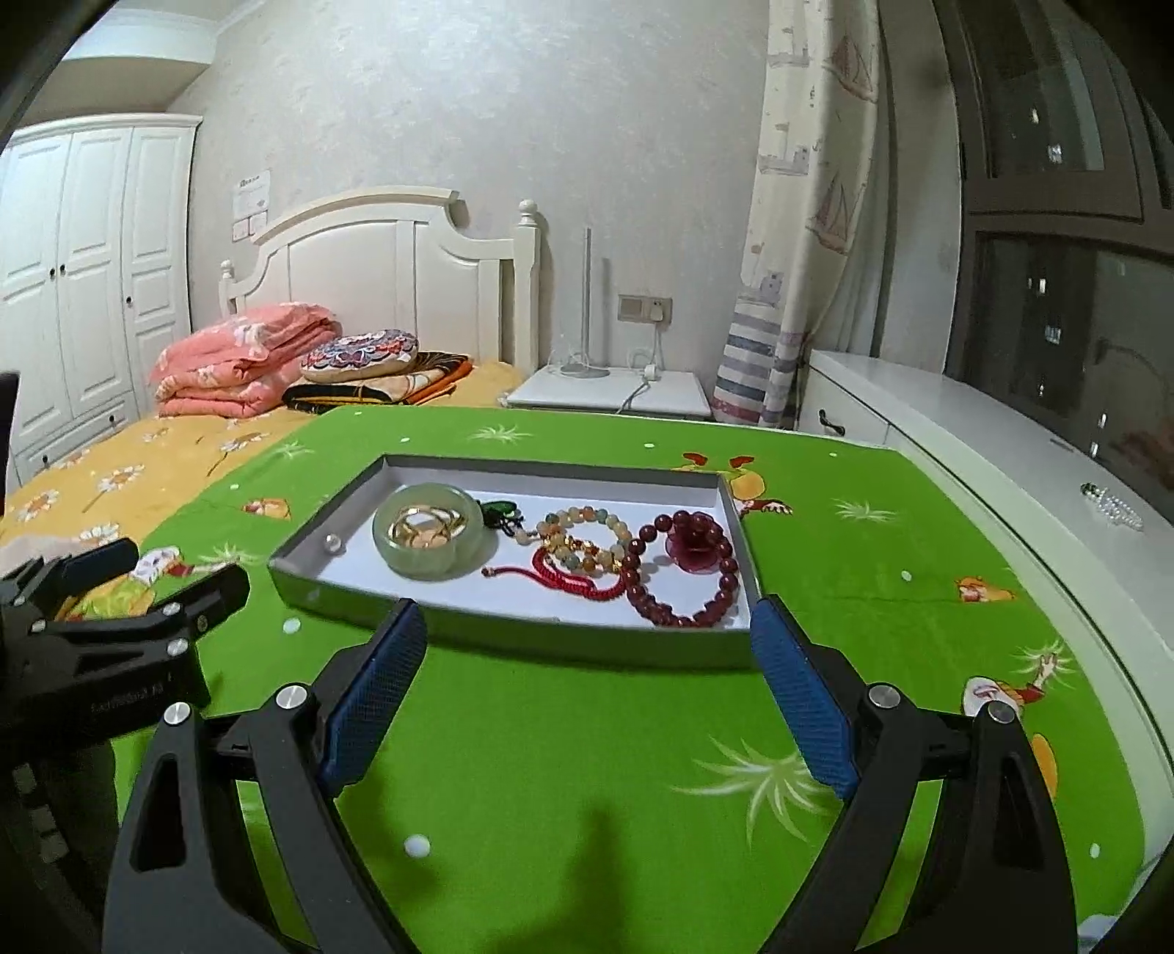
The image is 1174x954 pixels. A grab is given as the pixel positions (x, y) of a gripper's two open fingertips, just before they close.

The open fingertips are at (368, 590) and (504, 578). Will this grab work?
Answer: No

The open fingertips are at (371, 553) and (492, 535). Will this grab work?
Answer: Yes

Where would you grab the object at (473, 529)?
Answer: [[371, 554], [491, 531]]

